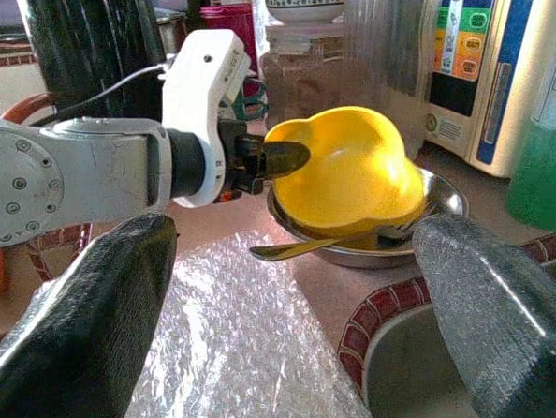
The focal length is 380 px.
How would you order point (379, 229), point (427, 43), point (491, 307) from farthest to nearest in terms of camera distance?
point (427, 43) > point (379, 229) > point (491, 307)

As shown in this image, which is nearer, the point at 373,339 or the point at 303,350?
the point at 303,350

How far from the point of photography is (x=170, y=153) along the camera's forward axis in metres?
0.213

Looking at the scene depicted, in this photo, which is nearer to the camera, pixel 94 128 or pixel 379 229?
pixel 94 128

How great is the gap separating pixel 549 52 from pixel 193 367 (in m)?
0.329

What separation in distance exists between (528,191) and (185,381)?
300mm

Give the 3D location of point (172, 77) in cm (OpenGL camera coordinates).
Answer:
(-6.9, 8.6, -24.2)

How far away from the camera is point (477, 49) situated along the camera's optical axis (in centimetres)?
33.5

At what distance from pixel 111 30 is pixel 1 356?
0.417m

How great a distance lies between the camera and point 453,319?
3.22 inches

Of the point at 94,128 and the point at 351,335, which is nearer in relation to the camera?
the point at 94,128

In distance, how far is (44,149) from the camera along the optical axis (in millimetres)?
171

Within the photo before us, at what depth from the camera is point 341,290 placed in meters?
0.269

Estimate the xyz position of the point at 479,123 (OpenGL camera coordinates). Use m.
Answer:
(0.188, 0.080, -0.352)

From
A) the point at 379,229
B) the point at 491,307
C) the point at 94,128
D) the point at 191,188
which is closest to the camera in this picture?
the point at 491,307

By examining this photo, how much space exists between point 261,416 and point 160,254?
12.6 cm

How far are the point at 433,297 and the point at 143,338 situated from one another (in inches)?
2.63

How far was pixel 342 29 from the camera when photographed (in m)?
0.407

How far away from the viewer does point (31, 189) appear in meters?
0.170

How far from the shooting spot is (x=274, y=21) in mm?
435

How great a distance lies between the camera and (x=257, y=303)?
238 mm

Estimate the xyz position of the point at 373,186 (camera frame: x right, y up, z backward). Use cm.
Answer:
(7.7, 1.9, -30.8)

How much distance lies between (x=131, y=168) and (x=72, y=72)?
302mm
